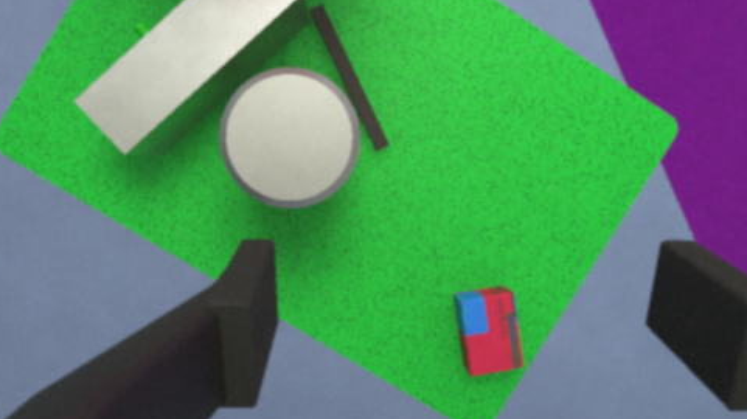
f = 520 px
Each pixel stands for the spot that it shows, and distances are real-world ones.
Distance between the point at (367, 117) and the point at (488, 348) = 7.0 inches
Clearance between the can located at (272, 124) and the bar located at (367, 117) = 0.5 inches
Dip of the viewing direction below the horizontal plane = 83°
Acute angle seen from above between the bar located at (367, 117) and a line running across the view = 64°
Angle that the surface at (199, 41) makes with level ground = 0°
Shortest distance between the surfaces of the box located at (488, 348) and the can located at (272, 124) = 4.6 inches
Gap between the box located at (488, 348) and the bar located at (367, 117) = 4.5 inches
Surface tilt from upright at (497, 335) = 90°
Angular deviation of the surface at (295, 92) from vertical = 90°
